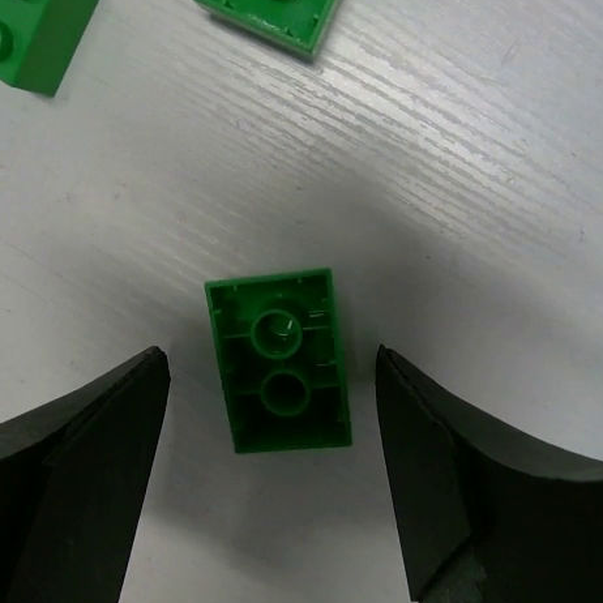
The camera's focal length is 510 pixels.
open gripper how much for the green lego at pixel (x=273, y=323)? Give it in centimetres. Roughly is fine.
~3 centimetres

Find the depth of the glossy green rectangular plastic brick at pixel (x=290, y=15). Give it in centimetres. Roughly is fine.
~12 centimetres

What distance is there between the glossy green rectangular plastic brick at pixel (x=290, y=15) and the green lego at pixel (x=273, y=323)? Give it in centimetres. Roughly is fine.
~8 centimetres

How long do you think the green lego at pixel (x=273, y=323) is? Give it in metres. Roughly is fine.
~0.05 metres

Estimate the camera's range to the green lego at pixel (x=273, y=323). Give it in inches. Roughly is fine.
~5 inches

